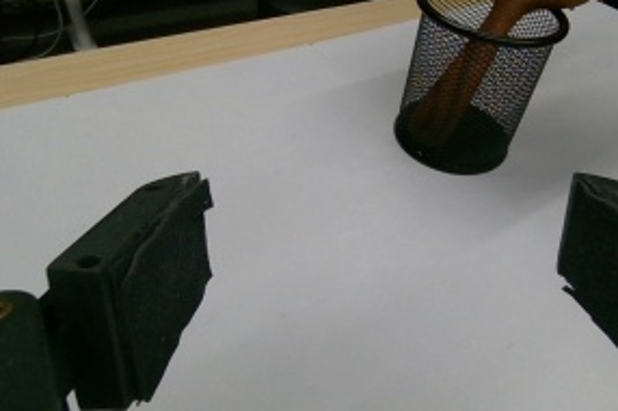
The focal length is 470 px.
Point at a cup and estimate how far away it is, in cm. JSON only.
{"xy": [474, 70], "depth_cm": 26.4}
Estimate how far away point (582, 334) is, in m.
0.238
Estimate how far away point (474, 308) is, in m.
0.241
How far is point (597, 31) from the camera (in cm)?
51.5
